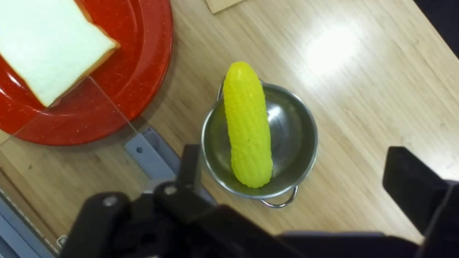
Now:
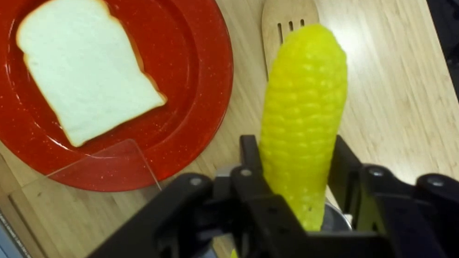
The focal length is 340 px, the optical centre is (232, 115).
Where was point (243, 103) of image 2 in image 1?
[190, 32]
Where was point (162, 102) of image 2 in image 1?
[114, 45]
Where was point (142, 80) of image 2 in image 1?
[91, 29]
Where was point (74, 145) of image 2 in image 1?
[46, 105]
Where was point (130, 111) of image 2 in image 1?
[88, 61]
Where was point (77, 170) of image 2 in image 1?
[55, 129]
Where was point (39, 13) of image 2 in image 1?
out of view
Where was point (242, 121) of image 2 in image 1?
[194, 50]
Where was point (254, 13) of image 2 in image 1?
out of view
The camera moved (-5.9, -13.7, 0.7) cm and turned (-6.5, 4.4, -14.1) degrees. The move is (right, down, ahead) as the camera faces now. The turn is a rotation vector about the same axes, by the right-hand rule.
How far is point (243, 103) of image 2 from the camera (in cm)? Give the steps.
In image 1: (190, 32)
Lens distortion: small
With the camera's turn undone = (190, 32) rotated by (6.5, -4.4, 14.1) degrees = (189, -22)
Shift in y = -22 - 103 = -125 px
Pixels from centre = -22 - 115 = -137 px
Depth = (focal length * move down - pixels from centre * move ahead) / shift = (340 * (-13.7) - (-137) * 0.7) / (-125) = (-4658 - (-95.9)) / (-125) = -4562.1 / (-125) = 36.5 cm
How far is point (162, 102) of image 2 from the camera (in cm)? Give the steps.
In image 1: (114, 45)
Lens distortion: small
With the camera's turn undone = (114, 45) rotated by (6.5, -4.4, 14.1) degrees = (106, -31)
Shift in y = -31 - 102 = -133 px
Pixels from centre = -31 - 115 = -146 px
Depth = (focal length * move down - pixels from centre * move ahead) / shift = (340 * (-13.7) - (-146) * 0.7) / (-133) = (-4658 - (-102.2)) / (-133) = -4555.8 / (-133) = 34.3 cm
